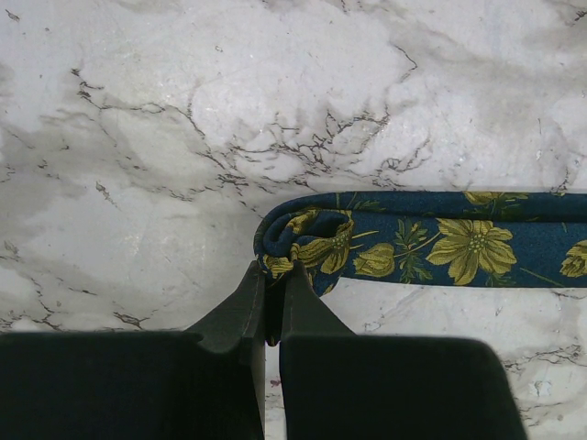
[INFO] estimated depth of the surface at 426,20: 167mm.
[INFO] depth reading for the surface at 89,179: 172mm.
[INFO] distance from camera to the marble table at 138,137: 170mm.
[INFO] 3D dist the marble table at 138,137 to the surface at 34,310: 105mm.
